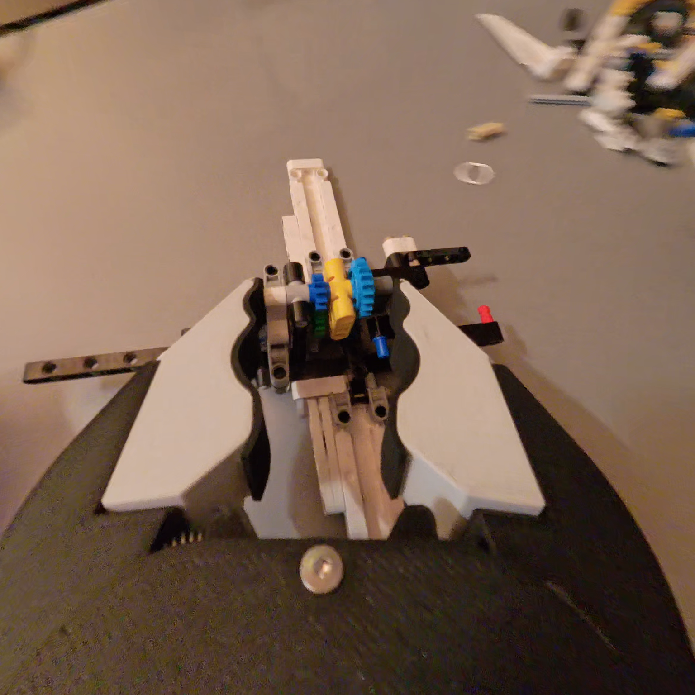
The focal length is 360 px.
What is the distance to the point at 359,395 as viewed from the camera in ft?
0.512

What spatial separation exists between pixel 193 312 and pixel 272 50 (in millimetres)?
222

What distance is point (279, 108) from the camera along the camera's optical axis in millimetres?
240

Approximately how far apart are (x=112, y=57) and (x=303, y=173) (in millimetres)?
199

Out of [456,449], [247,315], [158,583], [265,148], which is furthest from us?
[265,148]

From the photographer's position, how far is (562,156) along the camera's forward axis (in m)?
0.228

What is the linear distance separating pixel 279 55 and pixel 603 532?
33.3 centimetres

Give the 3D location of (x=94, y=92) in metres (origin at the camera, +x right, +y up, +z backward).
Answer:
(-0.187, 0.188, -0.244)

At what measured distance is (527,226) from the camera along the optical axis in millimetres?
210

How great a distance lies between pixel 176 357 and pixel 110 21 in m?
0.361

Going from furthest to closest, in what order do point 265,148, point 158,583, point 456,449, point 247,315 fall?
point 265,148
point 247,315
point 456,449
point 158,583

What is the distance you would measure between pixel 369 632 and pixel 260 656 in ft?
0.043

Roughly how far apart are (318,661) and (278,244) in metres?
0.190

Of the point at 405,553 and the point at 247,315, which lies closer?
the point at 405,553

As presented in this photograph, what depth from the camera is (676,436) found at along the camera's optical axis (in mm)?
174

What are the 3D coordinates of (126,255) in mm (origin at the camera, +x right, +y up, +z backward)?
(-128, 54, -200)

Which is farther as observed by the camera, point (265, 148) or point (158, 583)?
point (265, 148)

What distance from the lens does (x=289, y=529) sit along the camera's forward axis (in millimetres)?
158

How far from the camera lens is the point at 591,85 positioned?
0.790 feet

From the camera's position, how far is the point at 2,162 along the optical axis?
221 mm

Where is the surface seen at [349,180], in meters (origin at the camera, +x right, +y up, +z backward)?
(0.001, 0.105, -0.220)

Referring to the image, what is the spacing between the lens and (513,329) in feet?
0.623
